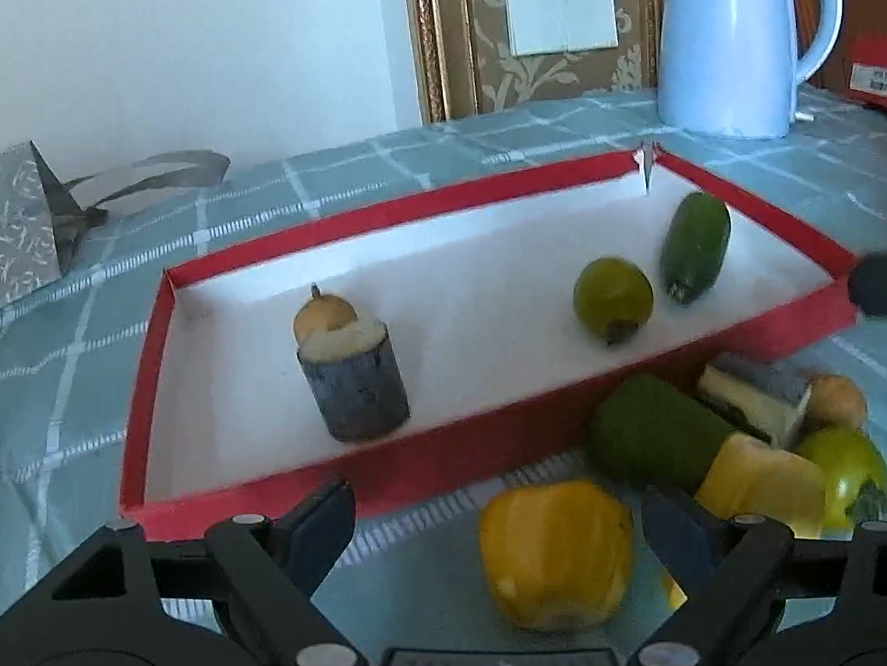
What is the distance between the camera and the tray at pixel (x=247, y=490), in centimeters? 15.6 centimeters
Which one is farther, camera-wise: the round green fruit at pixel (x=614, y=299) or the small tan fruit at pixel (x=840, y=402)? the round green fruit
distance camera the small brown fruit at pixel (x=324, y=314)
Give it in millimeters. 243 millimeters
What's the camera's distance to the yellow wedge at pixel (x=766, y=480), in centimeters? 12.9 centimeters
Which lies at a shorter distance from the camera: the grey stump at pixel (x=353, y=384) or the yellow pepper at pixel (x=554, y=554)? the yellow pepper
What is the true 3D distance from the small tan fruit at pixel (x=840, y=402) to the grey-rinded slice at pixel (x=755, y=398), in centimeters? 3.9 centimeters
